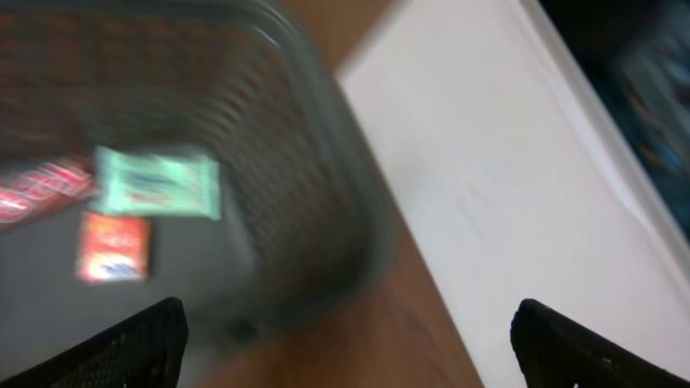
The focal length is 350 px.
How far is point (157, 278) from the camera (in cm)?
42.0
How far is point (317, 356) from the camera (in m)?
0.517
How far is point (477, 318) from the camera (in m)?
0.636
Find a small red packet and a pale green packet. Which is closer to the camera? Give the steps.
Small red packet: at (111, 247), depth ≈ 40.8 cm
Pale green packet: at (156, 184), depth ≈ 45.9 cm
Compare the depths: 40.8 < 45.9
Answer: small red packet
